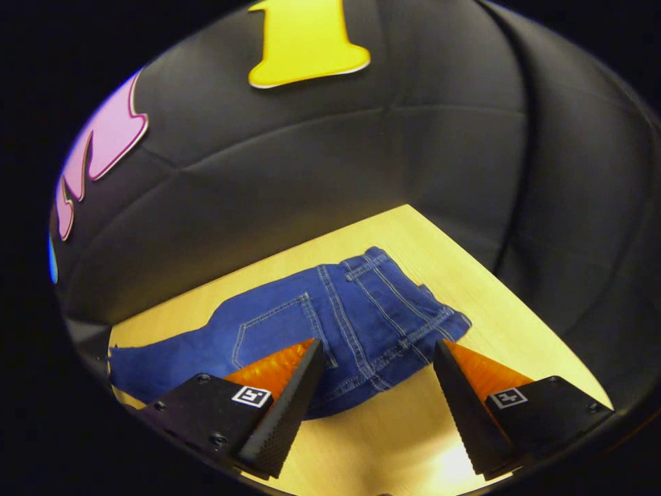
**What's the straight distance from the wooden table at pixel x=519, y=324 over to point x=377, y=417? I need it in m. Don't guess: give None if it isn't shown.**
About 0.187 m.

